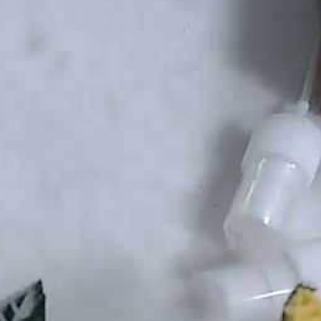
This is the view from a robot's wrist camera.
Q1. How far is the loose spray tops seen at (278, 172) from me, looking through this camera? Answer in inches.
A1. 6.8 in.

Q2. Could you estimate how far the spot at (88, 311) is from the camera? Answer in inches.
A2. 6.4 in.

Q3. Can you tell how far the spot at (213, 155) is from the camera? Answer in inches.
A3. 7.5 in.

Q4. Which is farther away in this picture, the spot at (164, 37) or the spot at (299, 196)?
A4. The spot at (164, 37).

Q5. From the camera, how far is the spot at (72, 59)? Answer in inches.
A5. 8.0 in.

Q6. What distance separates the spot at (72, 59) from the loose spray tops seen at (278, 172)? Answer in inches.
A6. 3.3 in.

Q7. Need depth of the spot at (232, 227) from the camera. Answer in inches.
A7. 6.8 in.

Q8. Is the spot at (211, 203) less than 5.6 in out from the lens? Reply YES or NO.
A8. NO.

